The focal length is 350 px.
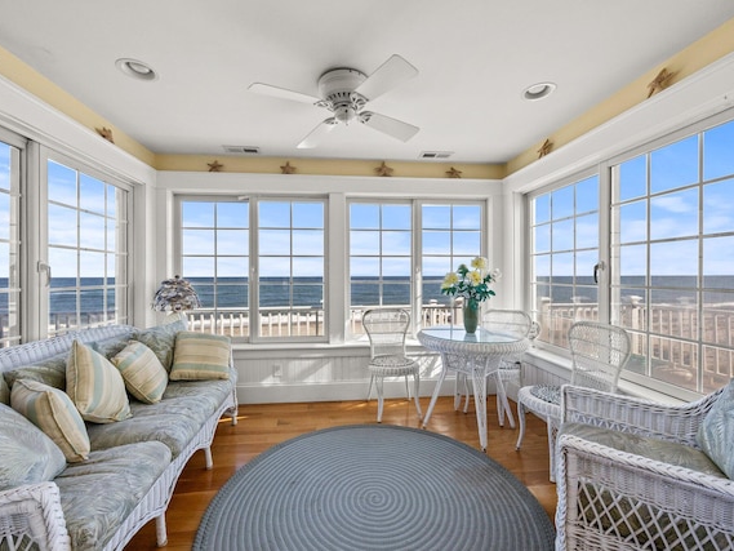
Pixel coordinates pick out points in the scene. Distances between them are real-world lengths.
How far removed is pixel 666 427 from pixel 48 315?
3.49m

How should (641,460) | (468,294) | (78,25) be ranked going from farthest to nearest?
(468,294) → (78,25) → (641,460)

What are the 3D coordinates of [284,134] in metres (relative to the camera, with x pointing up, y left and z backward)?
(1.17, 0.69, -2.93)

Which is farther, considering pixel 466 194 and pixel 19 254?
pixel 466 194

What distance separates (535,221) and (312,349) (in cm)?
257

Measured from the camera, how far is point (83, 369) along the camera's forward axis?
5.94ft

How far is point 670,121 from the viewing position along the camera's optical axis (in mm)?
1999

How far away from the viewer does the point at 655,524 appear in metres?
1.11

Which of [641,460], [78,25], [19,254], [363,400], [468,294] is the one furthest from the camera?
[363,400]

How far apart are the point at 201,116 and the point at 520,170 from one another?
2800 mm

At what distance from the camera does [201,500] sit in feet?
6.43

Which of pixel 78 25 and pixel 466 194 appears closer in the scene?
pixel 78 25

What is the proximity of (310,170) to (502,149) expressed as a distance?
1.85 m

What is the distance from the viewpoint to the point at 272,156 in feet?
11.4

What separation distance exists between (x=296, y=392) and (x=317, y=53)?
2838 millimetres

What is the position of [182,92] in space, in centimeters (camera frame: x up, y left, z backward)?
(117, 118, -224)

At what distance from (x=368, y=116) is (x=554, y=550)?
7.91ft

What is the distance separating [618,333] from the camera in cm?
223

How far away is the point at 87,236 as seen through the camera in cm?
271

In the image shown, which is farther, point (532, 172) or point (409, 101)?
point (532, 172)

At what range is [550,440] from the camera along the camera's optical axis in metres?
2.20

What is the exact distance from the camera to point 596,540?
1.22m

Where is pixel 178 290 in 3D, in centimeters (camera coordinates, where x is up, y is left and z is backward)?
(-14, 168, -312)
